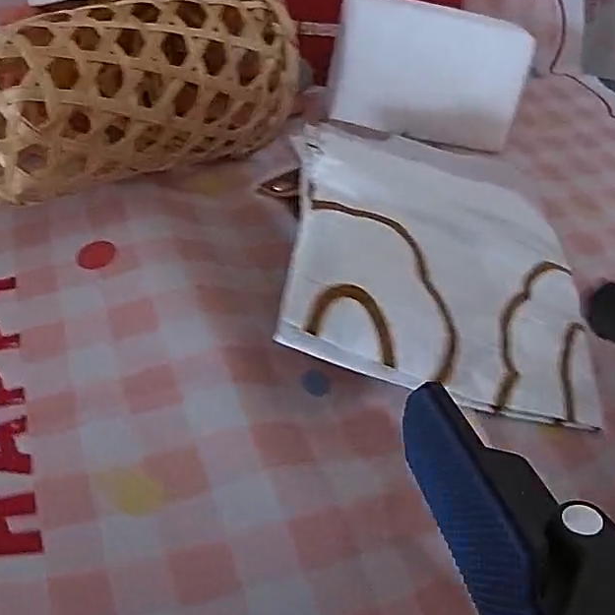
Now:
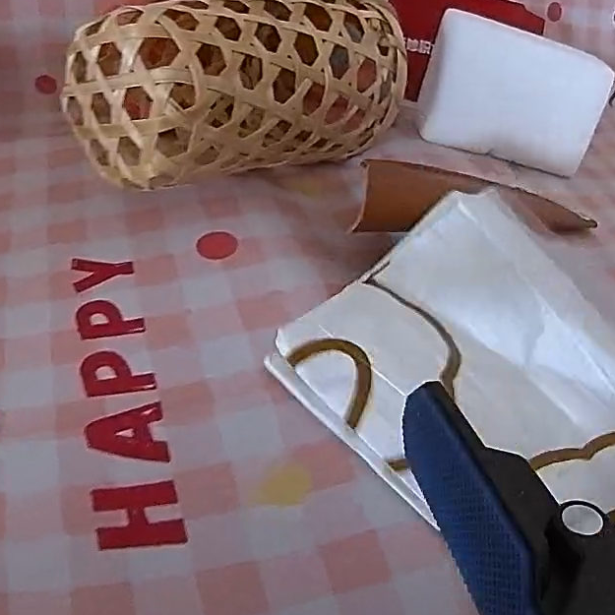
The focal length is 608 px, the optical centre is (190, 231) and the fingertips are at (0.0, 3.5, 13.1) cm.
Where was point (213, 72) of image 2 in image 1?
[66, 85]
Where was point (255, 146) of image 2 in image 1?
[127, 152]
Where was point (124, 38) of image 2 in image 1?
out of view
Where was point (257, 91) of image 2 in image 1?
[117, 98]
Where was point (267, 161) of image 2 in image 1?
[150, 165]
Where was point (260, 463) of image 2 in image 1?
[116, 473]
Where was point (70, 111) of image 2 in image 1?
out of view
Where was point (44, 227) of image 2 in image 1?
out of view
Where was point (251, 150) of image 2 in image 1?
[123, 156]
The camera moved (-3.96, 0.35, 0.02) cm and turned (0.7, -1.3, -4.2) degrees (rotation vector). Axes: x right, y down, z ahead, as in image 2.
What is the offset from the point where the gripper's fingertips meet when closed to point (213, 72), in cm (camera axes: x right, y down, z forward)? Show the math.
Match in image 1: (66, 85)
Lens distortion: small
Without the rotation = (66, 85) rotated by (-0.7, 1.3, 4.2) degrees = (91, 85)
Parallax in x = 91 - 213 = -122 px
Pixels from centre = 91 - 190 = -99 px
Depth = (focal length * move right - pixels from centre * move ahead) / parallax = (608 * (-3.96) - (-99) * 0.02) / (-122) = (-2407.68 - (-1.98)) / (-122) = -2405.7 / (-122) = 19.7 cm
Right of the camera = (x - centre x) * depth / focal length = (213 - 190) * 19.7 / 608 = 0.7 cm
Down from the camera = (y - centre y) * depth / focal length = (72 - 231) * 19.7 / 608 = -5.2 cm
Offset = (right, down, depth) - fingertips = (0.7, -5.2, 19.7) - (0.0, 3.5, 13.1) = (0.7, -8.7, 6.6) cm
Between the fingers? no
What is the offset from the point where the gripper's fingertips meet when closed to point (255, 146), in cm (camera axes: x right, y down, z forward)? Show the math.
Match in image 1: (127, 152)
Lens distortion: small
Without the rotation = (127, 152) rotated by (-0.7, 1.3, 4.2) degrees = (147, 156)
Parallax in x = 147 - 255 = -108 px
Pixels from centre = 147 - 190 = -43 px
Depth = (focal length * move right - pixels from centre * move ahead) / parallax = (608 * (-3.96) - (-43) * 0.02) / (-108) = (-2407.68 - (-0.86)) / (-108) = -2406.82 / (-108) = 22.3 cm
Right of the camera = (x - centre x) * depth / focal length = (255 - 190) * 22.3 / 608 = 2.4 cm
Down from the camera = (y - centre y) * depth / focal length = (146 - 231) * 22.3 / 608 = -3.1 cm
Offset = (right, down, depth) - fingertips = (2.4, -3.1, 22.3) - (0.0, 3.5, 13.1) = (2.4, -6.6, 9.2) cm
Between the fingers? no
